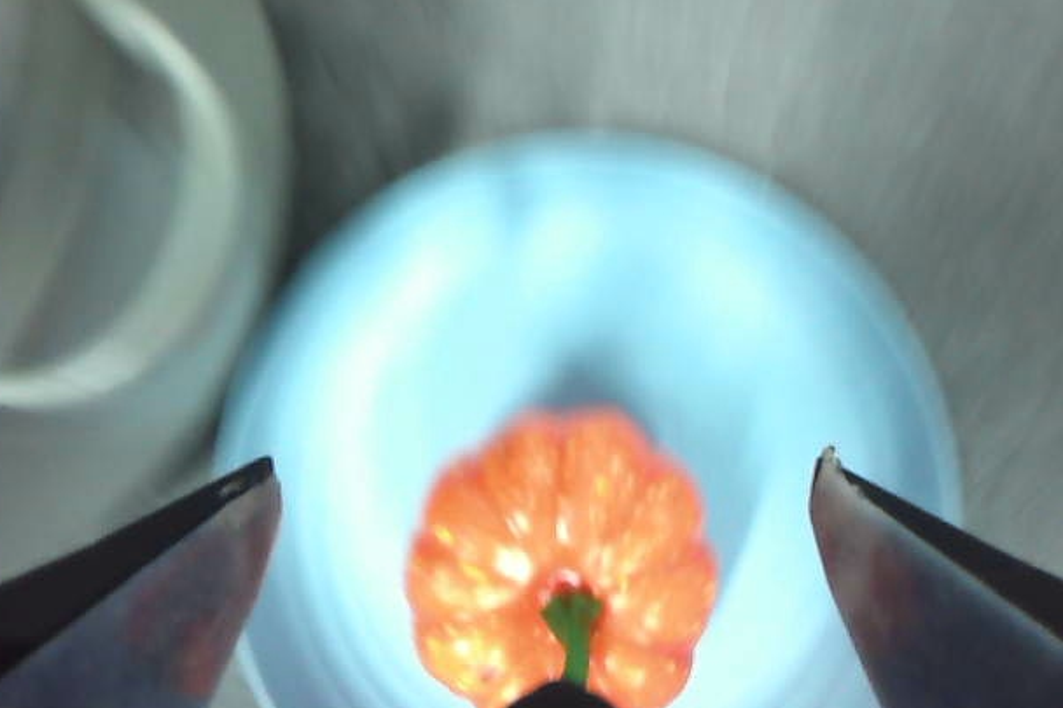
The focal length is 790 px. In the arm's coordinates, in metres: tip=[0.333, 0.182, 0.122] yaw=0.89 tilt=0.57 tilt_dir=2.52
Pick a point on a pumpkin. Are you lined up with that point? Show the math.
Pumpkin: at (562, 560)
Spot straight below the gripper: (552, 480)
Error right in the image ≈ 0.002 m
Error up in the image ≈ -0.017 m
Image right, in the arm's axes = (cos(yaw), sin(yaw)) = (cos(0.89), sin(0.89)) = (0.629, 0.777)
Image up, in the arm's axes = (-sin(yaw), cos(yaw)) = (-0.777, 0.629)
Move = error right * image right + error up * image up = 0.002 * (0.629, 0.777) + (-0.017) * (-0.777, 0.629) = (0.014, -0.009) m
Goal = tip + move = (0.333, 0.182) + (0.014, -0.009) = (0.347, 0.173) m
Length of the move = sqrt(0.014^2 + (-0.009)^2) = 0.017 m
Lined up (within 0.02 m)? 0.017 < 0.02, so yes
